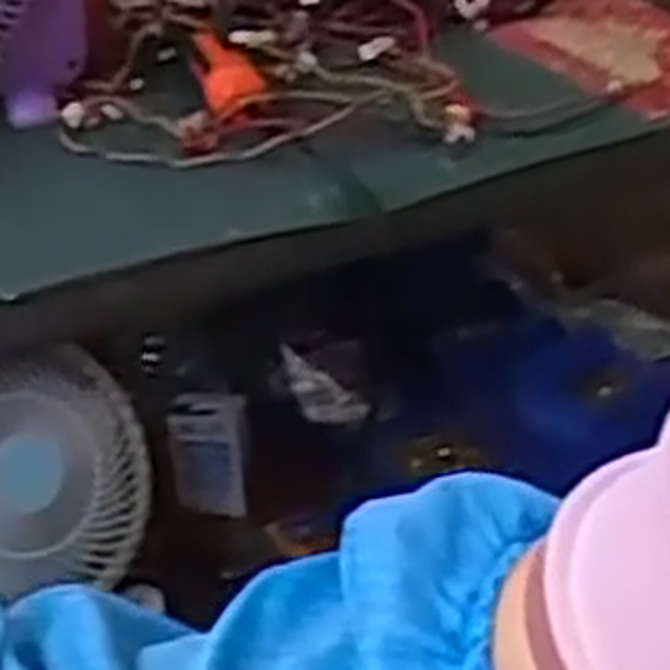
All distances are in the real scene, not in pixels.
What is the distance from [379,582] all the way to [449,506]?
31mm

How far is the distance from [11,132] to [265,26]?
0.708 ft

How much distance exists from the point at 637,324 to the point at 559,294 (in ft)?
0.777

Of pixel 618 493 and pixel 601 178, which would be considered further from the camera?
pixel 601 178

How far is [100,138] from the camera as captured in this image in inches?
39.88

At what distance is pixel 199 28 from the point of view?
1078 mm

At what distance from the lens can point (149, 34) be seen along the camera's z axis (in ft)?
3.651

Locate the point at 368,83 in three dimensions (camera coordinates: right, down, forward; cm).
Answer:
(2.4, -18.1, 103.8)

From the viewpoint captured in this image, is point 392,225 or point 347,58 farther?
point 347,58

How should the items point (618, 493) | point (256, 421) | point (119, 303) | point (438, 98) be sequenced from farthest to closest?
point (256, 421) > point (438, 98) > point (119, 303) > point (618, 493)

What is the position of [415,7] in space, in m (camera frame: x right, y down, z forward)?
(0.063, -0.258, 1.139)

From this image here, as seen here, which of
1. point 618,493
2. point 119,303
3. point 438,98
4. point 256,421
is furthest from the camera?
point 256,421

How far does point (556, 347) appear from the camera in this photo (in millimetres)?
1282

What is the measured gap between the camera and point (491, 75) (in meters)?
1.056

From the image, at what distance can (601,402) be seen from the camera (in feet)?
4.169

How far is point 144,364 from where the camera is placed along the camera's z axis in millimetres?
1354

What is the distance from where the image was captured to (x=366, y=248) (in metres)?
0.970

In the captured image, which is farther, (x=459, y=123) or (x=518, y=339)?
(x=518, y=339)

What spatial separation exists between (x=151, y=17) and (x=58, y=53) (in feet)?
0.292

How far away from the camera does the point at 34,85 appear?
1.072 metres

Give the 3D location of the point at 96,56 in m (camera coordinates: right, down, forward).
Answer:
(-0.189, -0.221, 1.125)

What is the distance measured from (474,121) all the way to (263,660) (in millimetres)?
668

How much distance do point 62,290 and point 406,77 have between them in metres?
0.322
